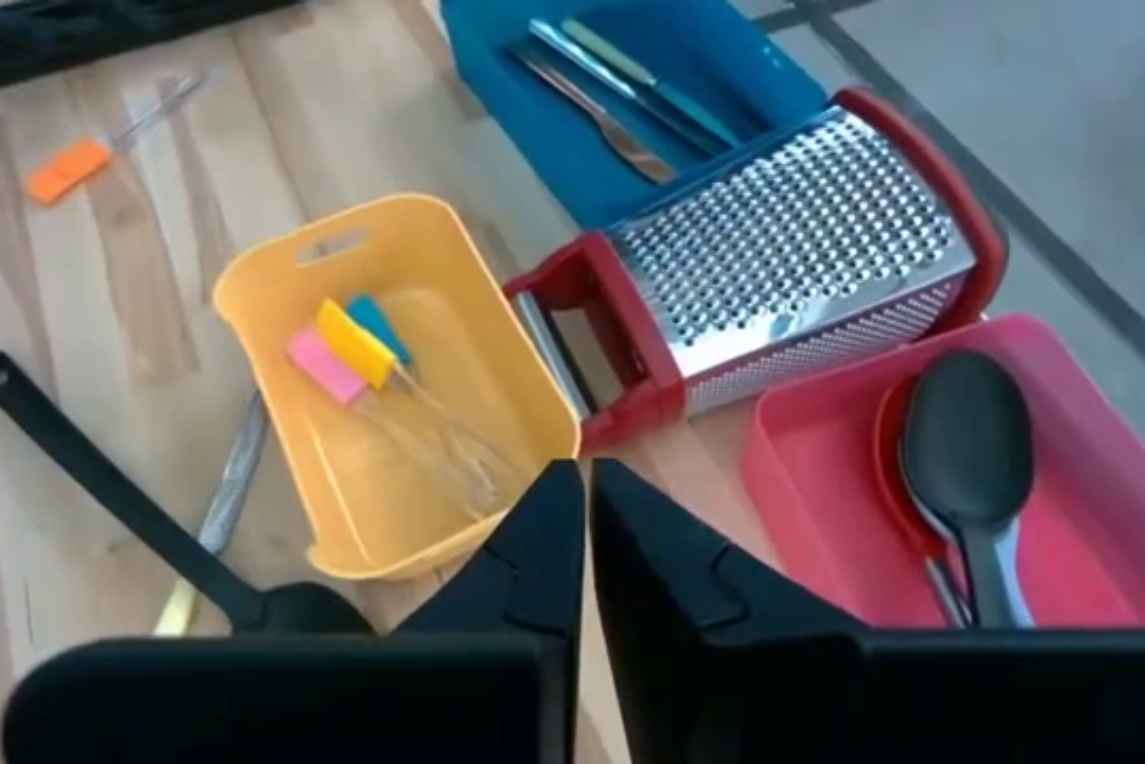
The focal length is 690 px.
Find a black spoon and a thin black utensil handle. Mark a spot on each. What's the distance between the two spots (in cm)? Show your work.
Black spoon: at (965, 453), depth: about 37.8 cm
Thin black utensil handle: at (5, 383), depth: about 42.6 cm
Difference in the image plane: about 56.9 cm
Depth difference = 42.6 - 37.8 = 4.8 cm
Distance = sqrt(difference in the image plane^2 + depth difference^2) = sqrt(56.9^2 + 4.8^2) = 57.1 cm
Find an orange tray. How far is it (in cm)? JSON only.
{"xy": [391, 527], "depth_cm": 39.4}
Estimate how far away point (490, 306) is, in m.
0.390
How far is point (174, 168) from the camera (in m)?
0.519
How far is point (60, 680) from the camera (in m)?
0.035
